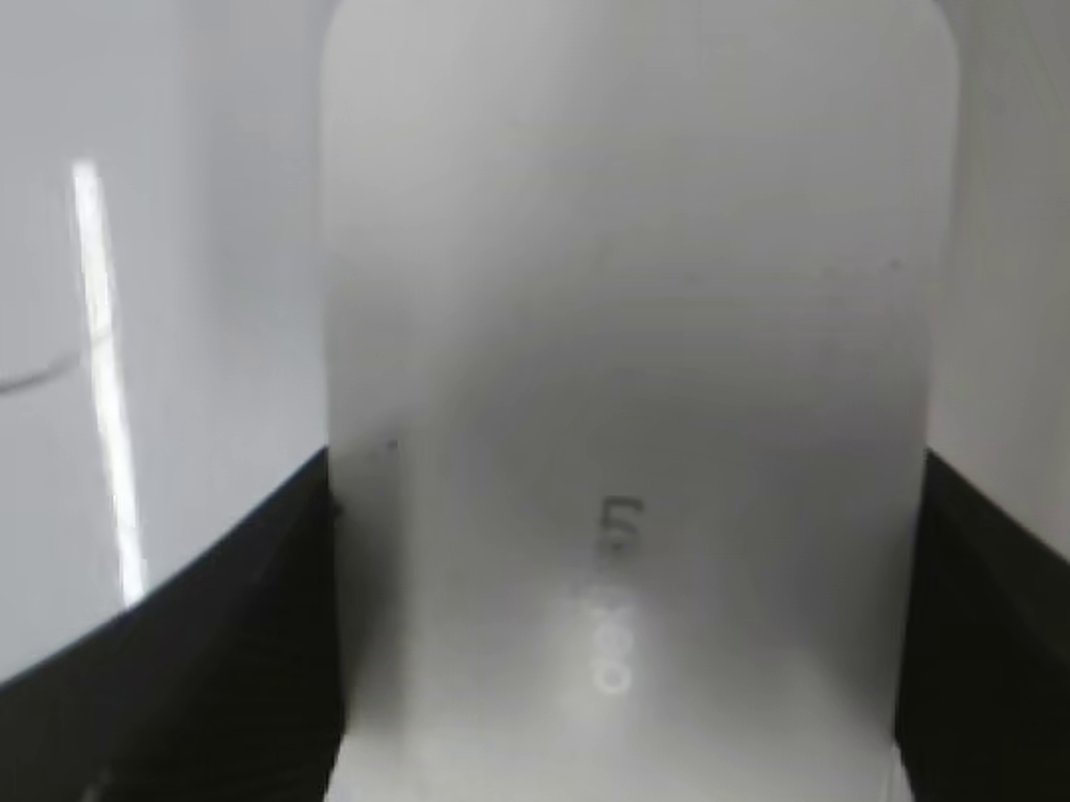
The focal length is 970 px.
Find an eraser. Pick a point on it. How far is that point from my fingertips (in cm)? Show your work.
Where the fingertips would meet: pixel (615, 504), depth ≈ 12.1 cm
Eraser: pixel (631, 299), depth ≈ 9.4 cm
Ahead = object depth − fingertip depth = 9.4 − 12.1 = -2.7 cm
Right of the fingertips ≈ 0.2 cm
Down from the fingertips ≈ -2.5 cm
Total distance = √(ahead² + right² + down²) = √((-2.7)² + 0.2² + (-2.5)²) = 3.7 cm
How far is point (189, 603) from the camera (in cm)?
8.2
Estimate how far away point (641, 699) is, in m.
0.10
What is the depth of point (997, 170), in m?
0.14
